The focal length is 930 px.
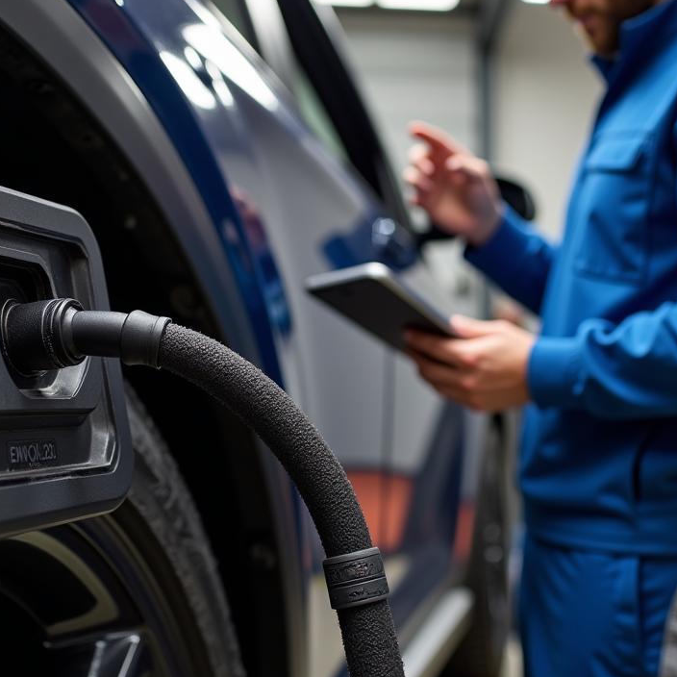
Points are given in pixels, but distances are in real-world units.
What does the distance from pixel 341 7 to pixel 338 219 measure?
577cm

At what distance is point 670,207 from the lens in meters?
1.05

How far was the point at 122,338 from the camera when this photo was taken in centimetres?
40

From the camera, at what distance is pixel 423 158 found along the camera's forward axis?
1.48 m

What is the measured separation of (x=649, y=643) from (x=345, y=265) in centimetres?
53

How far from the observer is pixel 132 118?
569mm

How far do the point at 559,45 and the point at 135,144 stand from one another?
20.6ft

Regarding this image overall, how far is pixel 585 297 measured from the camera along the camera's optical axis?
1112mm

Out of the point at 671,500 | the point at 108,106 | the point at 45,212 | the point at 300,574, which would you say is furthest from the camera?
the point at 671,500

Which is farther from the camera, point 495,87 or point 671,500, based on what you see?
point 495,87

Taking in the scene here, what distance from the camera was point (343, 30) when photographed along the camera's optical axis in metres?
6.41

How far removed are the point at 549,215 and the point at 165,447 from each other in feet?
19.3

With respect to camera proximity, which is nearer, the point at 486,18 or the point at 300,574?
the point at 300,574

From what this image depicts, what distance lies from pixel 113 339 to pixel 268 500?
0.35 metres

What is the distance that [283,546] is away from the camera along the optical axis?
2.42 feet

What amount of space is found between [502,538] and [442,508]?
71 centimetres

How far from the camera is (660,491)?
1.03m

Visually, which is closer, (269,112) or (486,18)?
(269,112)

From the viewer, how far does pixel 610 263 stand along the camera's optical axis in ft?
3.56

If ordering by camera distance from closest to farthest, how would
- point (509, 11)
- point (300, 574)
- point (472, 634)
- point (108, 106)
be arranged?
1. point (108, 106)
2. point (300, 574)
3. point (472, 634)
4. point (509, 11)

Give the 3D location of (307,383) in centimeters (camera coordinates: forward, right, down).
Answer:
(85, -3, 4)

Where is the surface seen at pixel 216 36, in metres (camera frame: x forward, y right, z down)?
(0.79, -0.10, -0.26)

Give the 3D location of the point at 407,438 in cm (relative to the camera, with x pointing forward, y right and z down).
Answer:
(134, 10, 14)
